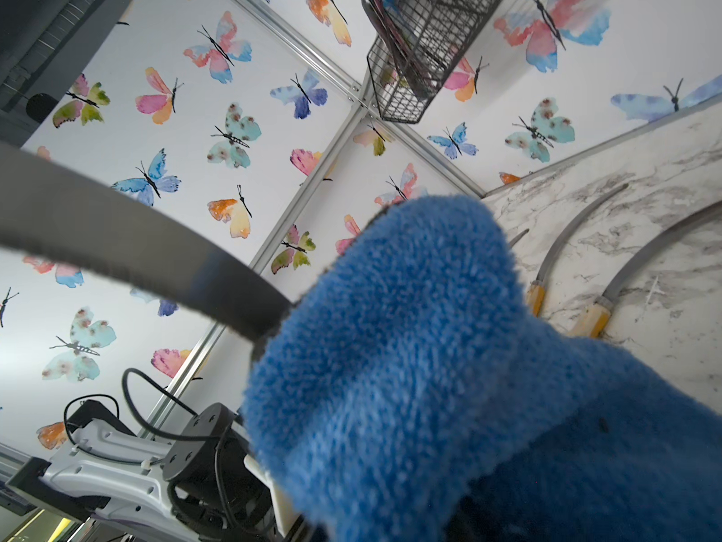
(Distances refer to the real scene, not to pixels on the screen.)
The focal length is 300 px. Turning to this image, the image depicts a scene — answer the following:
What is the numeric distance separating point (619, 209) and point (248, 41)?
847 mm

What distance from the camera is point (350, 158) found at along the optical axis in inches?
31.47

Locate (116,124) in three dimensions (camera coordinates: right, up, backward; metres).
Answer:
(-0.559, 0.313, -0.731)

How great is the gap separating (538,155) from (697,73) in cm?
26.2

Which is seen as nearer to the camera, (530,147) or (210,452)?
(210,452)

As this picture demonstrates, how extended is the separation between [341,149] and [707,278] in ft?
2.285

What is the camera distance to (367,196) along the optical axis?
811 millimetres

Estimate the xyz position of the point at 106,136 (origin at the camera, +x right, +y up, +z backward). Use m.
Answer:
(-0.579, 0.287, -0.728)

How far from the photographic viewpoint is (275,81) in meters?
0.769

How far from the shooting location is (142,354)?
28.63 inches

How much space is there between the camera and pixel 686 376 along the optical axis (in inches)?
8.57

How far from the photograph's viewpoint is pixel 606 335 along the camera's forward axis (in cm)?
29.2

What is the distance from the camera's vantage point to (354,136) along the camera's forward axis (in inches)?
31.38

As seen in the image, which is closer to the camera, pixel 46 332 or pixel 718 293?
pixel 718 293

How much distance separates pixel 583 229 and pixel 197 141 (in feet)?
2.690

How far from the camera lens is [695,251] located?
10.11 inches

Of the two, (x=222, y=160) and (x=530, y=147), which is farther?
(x=222, y=160)
